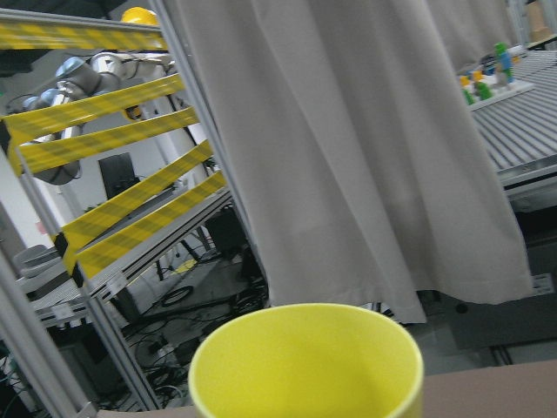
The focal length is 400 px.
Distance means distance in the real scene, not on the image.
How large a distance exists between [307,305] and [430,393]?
255 mm

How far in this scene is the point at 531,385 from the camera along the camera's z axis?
0.317 meters

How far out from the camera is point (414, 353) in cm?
13.1

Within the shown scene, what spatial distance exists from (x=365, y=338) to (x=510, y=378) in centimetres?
25.4

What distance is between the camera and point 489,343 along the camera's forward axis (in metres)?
1.236

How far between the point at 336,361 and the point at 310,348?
0.012 meters

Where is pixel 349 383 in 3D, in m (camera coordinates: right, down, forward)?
(0.028, 0.069, 0.162)

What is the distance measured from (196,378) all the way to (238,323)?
0.096ft

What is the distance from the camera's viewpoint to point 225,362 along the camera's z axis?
0.489 ft

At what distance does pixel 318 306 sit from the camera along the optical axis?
160 mm

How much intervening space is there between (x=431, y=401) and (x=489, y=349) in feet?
3.657

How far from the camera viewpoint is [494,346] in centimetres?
128.5

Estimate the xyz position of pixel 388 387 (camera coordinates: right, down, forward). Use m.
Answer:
(0.040, 0.065, 0.148)

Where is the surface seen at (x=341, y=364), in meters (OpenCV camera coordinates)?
(0.025, 0.062, 0.162)

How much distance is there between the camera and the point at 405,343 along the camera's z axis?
138mm

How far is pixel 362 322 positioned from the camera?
6.06 inches

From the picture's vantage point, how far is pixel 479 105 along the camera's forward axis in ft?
4.409
